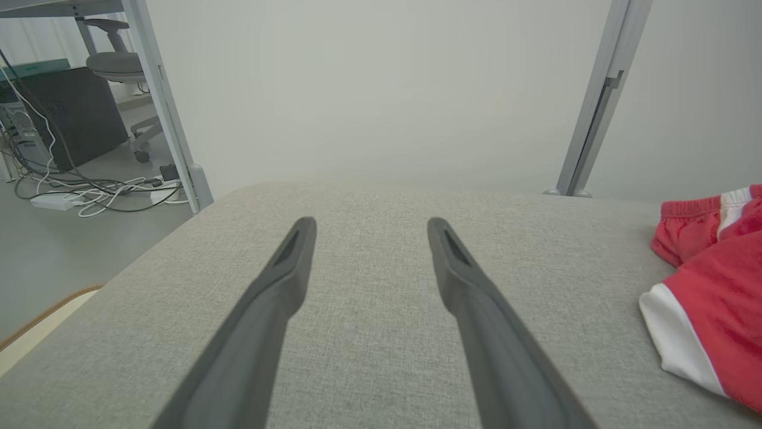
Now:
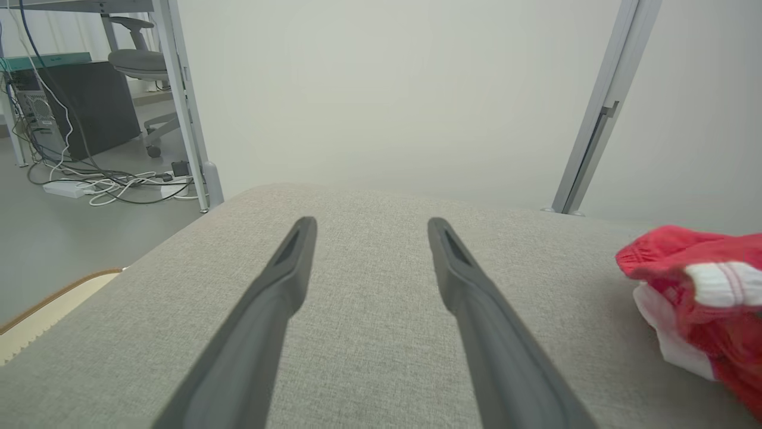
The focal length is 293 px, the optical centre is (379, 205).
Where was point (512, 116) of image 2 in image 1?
[509, 94]
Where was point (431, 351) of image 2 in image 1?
[435, 376]
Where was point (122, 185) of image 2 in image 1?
[111, 193]
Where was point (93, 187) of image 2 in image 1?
[81, 198]
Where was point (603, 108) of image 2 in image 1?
[607, 79]
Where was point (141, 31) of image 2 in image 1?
[119, 32]
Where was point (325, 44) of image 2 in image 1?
[304, 29]
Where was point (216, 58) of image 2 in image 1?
[190, 53]
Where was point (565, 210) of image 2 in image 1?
[570, 190]
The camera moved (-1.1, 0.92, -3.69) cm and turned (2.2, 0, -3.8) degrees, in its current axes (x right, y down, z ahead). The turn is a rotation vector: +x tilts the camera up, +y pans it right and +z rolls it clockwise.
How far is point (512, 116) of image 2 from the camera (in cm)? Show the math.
Match in image 1: (509, 94)
Lens distortion: small
With the camera's turn undone = (509, 94) rotated by (-2.2, 0, 3.8) degrees = (514, 115)
Parallax in x = 514 - 512 = 2 px, too small to triangulate
Depth by eye ≈ 65.5 cm
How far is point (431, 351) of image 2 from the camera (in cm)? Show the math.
Match in image 1: (435, 376)
Lens distortion: small
With the camera's turn undone = (435, 376) rotated by (-2.2, 0, 3.8) degrees = (424, 395)
Parallax in y = 395 - 351 = 44 px
Pixels from centre = 395 - 205 = 190 px
Depth = (focal length * move down - pixels from centre * move ahead) / parallax = (293 * 0.92 - 190 * (-3.69)) / 44 = (269.56 - (-701.1)) / 44 = 970.66 / 44 = 22.1 cm
